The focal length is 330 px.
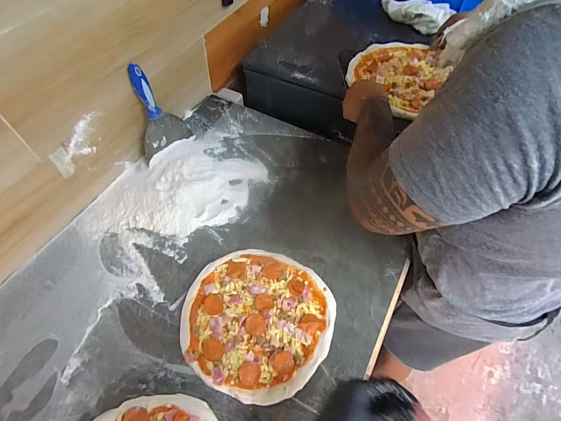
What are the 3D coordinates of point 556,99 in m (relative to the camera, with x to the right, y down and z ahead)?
(0.239, -0.096, 0.288)

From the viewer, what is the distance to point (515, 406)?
1363mm

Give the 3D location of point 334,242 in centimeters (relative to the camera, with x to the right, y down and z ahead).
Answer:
(11.9, 7.0, 71.5)

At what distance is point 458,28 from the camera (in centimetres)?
39.5

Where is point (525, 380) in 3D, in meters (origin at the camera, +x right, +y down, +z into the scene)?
(1.059, 0.739, 1.420)

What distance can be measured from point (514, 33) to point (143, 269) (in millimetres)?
685

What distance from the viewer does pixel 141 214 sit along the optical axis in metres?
0.732

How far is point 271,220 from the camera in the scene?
0.748 metres

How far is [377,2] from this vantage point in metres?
1.063

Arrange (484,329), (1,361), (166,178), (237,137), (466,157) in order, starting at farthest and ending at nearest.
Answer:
1. (237,137)
2. (166,178)
3. (484,329)
4. (1,361)
5. (466,157)

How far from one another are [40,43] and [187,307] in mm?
534

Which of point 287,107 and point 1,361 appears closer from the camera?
point 1,361

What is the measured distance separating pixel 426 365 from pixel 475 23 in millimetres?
839

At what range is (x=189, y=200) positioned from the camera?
29.41 inches

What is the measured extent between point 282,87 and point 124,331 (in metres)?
0.698

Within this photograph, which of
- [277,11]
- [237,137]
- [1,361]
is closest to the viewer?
[1,361]

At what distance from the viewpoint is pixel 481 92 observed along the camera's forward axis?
325mm

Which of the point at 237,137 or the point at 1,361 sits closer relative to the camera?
the point at 1,361

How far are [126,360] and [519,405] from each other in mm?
1592

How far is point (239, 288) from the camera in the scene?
64.9cm

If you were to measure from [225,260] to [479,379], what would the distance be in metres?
1.365

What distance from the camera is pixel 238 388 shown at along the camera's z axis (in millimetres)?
547

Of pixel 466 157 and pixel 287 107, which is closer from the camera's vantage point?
pixel 466 157
